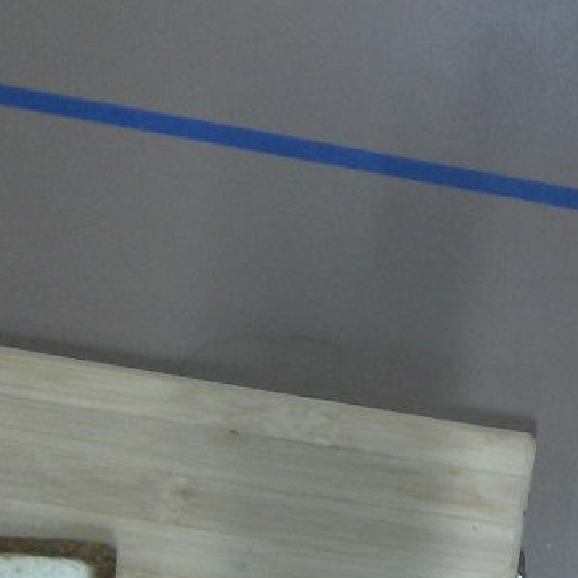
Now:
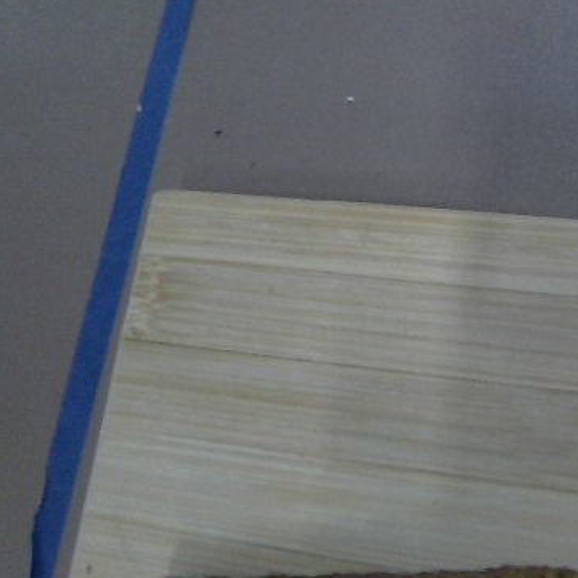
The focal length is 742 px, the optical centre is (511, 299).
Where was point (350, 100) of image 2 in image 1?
out of view
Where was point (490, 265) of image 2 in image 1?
[26, 386]
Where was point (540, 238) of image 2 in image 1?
[54, 372]
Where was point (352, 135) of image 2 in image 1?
out of view
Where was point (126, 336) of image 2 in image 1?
out of view
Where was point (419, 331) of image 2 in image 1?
out of view
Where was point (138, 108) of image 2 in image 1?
out of view
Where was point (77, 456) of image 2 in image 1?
out of view
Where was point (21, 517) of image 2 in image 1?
out of view
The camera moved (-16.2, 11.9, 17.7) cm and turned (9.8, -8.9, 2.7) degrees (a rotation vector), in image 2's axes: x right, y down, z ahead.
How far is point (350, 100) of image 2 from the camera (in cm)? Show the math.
In image 1: out of view, so can't triangulate
Depth by eye ≈ 21.9 cm
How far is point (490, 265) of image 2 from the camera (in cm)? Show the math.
In image 1: (26, 386)
Lens distortion: small
Without the rotation = (26, 386) rotated by (-9.8, 8.9, -2.7) degrees = (170, 525)
Parallax in x = 170 − 490 = -320 px
Pixels from centre = 170 − 511 = -341 px
Depth = (focal length × move right − pixels from centre × move ahead) / parallax = (742 × (-16.2) − (-341) × 17.7) / (-320) = (-12020.4 − (-6035.7)) / (-320) = -5984.7 / (-320) = 18.7 cm
